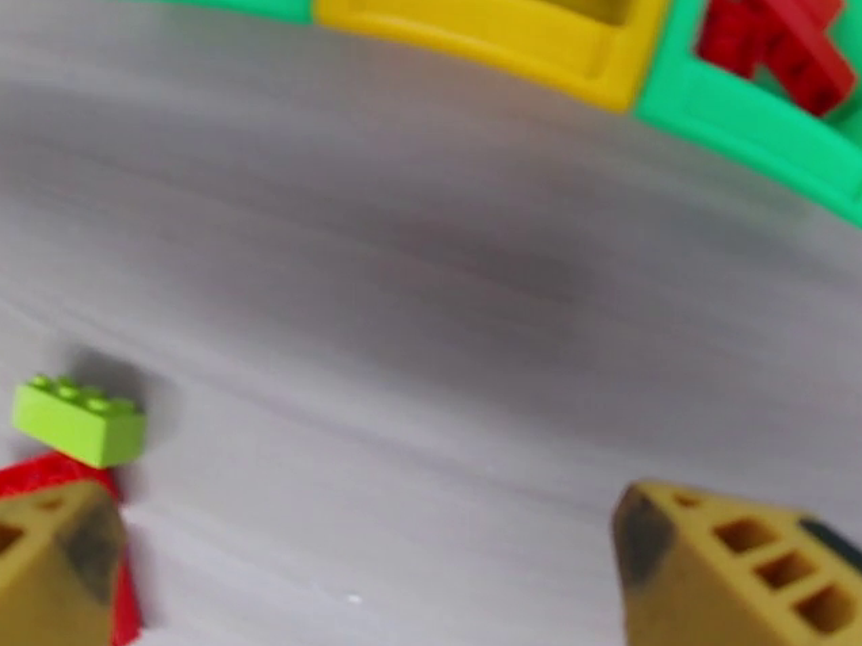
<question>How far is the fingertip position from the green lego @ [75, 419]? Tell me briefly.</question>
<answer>roughly 6 inches</answer>
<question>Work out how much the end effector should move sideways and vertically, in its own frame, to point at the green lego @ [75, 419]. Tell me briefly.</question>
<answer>The gripper should go 4 inches left and 2 inches down.</answer>
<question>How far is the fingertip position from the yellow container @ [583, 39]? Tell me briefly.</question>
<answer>roughly 6 inches</answer>
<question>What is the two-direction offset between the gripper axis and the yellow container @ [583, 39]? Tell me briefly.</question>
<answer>Move 3 inches right and 3 inches up.</answer>
